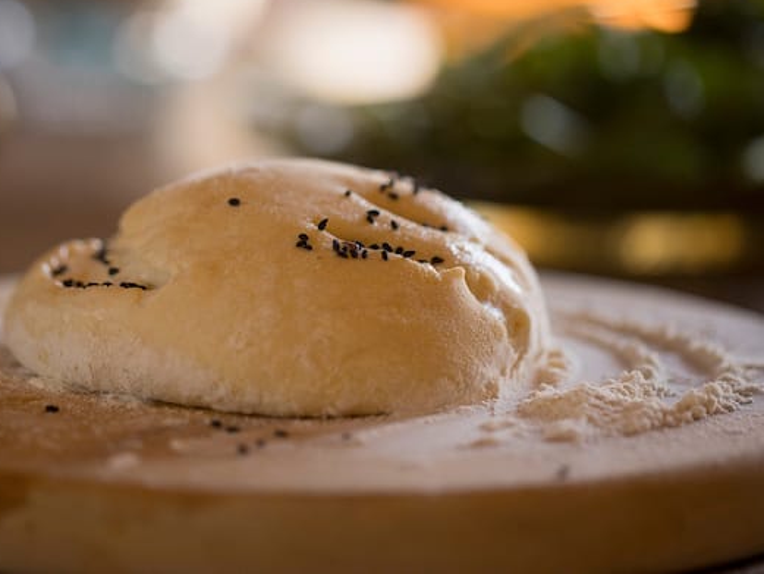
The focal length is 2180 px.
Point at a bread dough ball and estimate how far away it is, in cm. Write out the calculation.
Pixel: (286, 297)
Opposite edges: (9, 306), (541, 297)
Size in pixels = √((541 - 9)² + (306 - 297)²) = 532 px
True size ≈ 13.5 cm
Distance = focal length × true size / size in pixels = 2180 × 13.5 / 532 = 55.3 cm
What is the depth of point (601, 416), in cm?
52.7
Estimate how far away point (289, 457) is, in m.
0.499
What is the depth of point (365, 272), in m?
0.549
